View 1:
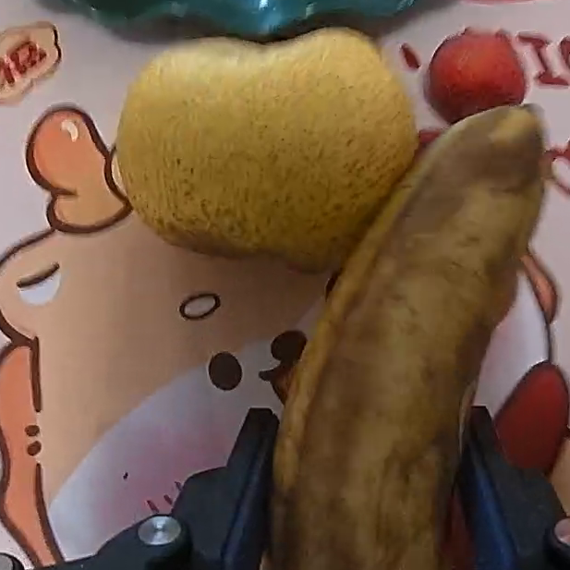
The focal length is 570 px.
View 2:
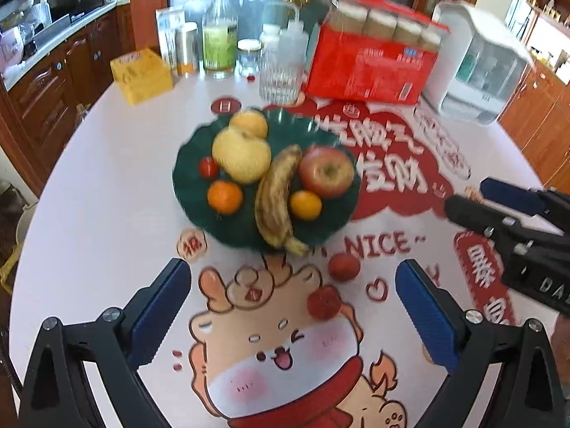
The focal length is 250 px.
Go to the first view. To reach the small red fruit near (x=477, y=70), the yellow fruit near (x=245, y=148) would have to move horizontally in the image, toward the right.
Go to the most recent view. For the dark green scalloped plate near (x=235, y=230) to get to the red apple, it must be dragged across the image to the right.
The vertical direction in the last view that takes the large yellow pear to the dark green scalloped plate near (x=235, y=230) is down.
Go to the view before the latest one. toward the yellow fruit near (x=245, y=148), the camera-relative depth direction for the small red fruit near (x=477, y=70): closer
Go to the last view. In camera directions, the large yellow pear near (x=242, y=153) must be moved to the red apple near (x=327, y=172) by 3.7 in to the right, 0.8 in down and 0.6 in forward.
